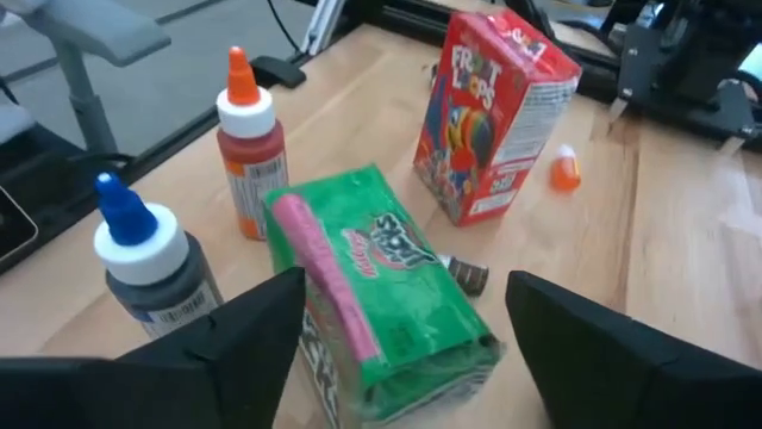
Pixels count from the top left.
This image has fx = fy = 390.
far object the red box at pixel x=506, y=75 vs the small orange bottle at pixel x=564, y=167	small orange bottle
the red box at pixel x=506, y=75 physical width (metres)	0.077
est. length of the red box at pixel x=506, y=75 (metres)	0.122
